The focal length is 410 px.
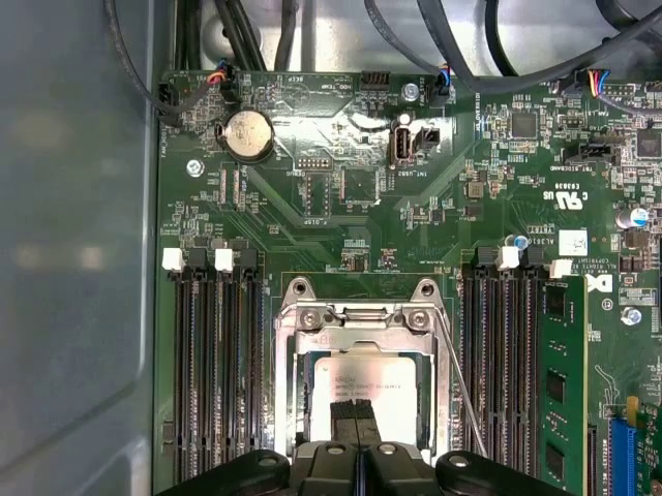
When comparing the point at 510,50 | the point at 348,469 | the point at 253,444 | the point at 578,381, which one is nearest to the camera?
the point at 348,469

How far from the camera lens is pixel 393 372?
0.563ft

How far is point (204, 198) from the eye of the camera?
17.9 centimetres

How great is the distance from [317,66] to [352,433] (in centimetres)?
16.1

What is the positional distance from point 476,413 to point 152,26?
21.7 centimetres

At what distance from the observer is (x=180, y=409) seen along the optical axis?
0.175 metres

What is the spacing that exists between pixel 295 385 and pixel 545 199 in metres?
0.138

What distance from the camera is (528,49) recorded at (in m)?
0.197

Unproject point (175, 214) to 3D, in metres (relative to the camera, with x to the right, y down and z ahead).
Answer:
(-0.067, -0.017, 0.179)

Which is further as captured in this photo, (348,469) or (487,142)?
(487,142)

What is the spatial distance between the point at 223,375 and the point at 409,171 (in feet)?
0.394

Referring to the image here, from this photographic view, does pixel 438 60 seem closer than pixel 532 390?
No

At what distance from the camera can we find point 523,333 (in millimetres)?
176

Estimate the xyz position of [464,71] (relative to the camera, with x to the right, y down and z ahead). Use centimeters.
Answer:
(5.2, -6.9, 15.6)

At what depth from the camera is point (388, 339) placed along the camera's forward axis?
0.567ft

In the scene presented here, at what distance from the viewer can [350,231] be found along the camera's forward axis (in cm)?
18.0

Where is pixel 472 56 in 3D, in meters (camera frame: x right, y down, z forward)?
(0.069, -0.095, 0.196)

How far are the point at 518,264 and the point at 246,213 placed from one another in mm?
117

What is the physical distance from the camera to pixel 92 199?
133mm

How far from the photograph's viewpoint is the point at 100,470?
0.460ft

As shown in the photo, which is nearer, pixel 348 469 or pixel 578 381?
pixel 348 469

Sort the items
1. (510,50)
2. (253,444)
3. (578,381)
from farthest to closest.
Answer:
(510,50)
(253,444)
(578,381)

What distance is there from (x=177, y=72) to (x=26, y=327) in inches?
4.94
